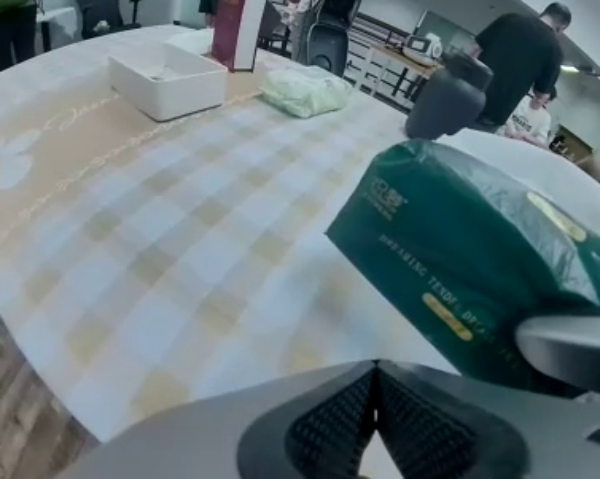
camera range to pixel 350,451 (cm): 6
the tissue pack at 481,255 depth estimate (cm): 9
pixel 405,72 z-depth (cm): 274
farther from viewpoint pixel 223,167 vs pixel 365,268: pixel 223,167
